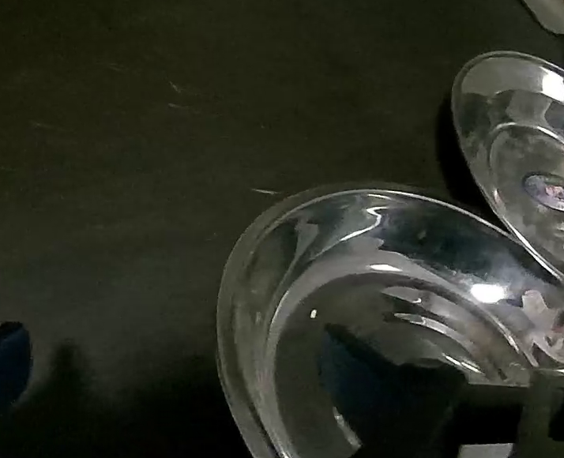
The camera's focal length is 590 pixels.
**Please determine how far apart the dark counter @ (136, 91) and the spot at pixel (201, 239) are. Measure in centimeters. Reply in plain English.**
The straight-line distance between the dark counter @ (136, 91) and the spot at pixel (201, 239) is 8.1cm.

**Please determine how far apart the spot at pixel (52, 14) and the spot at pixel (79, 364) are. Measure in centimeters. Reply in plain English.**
The straight-line distance between the spot at pixel (52, 14) and the spot at pixel (79, 364) is 18.3cm.

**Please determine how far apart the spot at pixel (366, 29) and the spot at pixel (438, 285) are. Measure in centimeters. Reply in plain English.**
The straight-line distance between the spot at pixel (366, 29) and the spot at pixel (438, 285) is 17.1cm.

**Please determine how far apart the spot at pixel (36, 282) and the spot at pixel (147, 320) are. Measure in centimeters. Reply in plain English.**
The straight-line distance between the spot at pixel (36, 282) and the spot at pixel (147, 320) is 4.4cm.

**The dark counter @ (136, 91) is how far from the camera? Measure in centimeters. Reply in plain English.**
The distance between the lens and the dark counter @ (136, 91) is 25.9cm.

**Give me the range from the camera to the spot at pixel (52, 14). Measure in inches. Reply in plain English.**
The distance between the lens and the spot at pixel (52, 14) is 10.7in.

